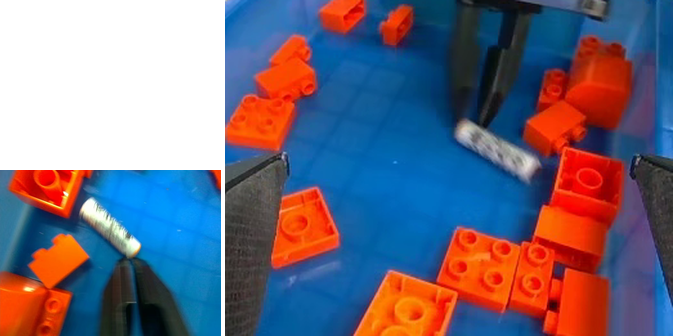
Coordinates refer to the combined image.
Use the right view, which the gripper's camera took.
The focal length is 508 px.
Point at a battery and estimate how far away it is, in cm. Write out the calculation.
Position in the image: (499, 151)
Opposite edges: (456, 128), (535, 172)
Span in the image = sqrt((535 - 456)^2 + (172 - 128)^2) = 90 px
True span ≈ 4.9 cm
Distance from the camera = focal length * true span / span in the image = 508 * 4.9 / 90 = 27.7 cm
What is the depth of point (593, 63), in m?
0.288
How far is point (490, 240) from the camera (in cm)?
22.5
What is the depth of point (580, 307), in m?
0.198
